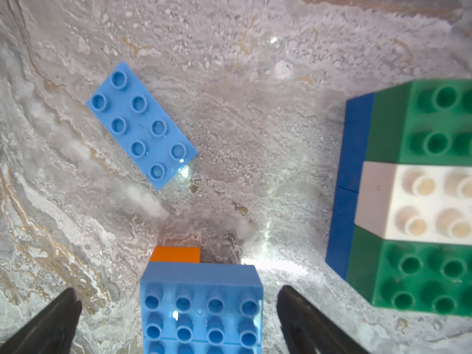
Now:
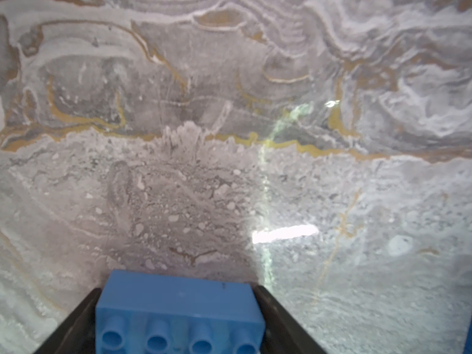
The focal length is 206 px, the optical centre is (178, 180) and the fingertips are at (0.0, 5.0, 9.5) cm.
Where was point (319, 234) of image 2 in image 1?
[225, 47]
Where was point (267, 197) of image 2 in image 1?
[192, 10]
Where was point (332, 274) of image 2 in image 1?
[232, 86]
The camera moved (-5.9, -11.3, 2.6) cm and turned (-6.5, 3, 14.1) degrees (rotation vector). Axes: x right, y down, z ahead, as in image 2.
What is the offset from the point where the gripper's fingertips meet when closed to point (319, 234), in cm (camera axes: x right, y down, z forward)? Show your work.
Match in image 1: (225, 47)
Lens distortion: small
With the camera's turn undone = (225, 47) rotated by (6.5, -3, -14.1) degrees = (178, 5)
Parallax in y = 5 - 234 = -229 px
Pixels from centre = 5 - 180 = -175 px
Depth = (focal length × move down - pixels from centre × move ahead) / parallax = (206 × (-11.3) - (-175) × 2.6) / (-229) = (-2327.8 - (-455)) / (-229) = -1872.8 / (-229) = 8.2 cm
Right of the camera ≈ 5.6 cm
Down from the camera ≈ 2.0 cm
Offset = (right, down, depth) - fingertips = (5.6, 2.0, 8.2) - (0.0, 5.0, 9.5) = (5.6, -3.0, -1.3) cm
If I closed now, would that point be between the fingertips? no
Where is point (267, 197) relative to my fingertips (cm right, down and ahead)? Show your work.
Match in image 1: (192, 10)
Lens distortion: small
With the camera's turn undone = (192, 10) rotated by (6.5, -3, -14.1) degrees = (133, -31)
Parallax in y = -31 - 197 = -228 px
Pixels from centre = -31 - 180 = -211 px
Depth = (focal length × move down - pixels from centre × move ahead) / parallax = (206 × (-11.3) - (-211) × 2.6) / (-228) = (-2327.8 - (-548.6)) / (-228) = -1779.2 / (-228) = 7.8 cm
Right of the camera = (x - centre x) × depth / focal length = (267 - 178) × 7.8 / 206 = 3.4 cm
Down from the camera = (y - centre y) × depth / focal length = (197 - 180) × 7.8 / 206 = 0.6 cm
Offset = (right, down, depth) - fingertips = (3.4, 0.6, 7.8) - (0.0, 5.0, 9.5) = (3.4, -4.4, -1.7) cm
If I closed now, would that point be between the fingertips? no
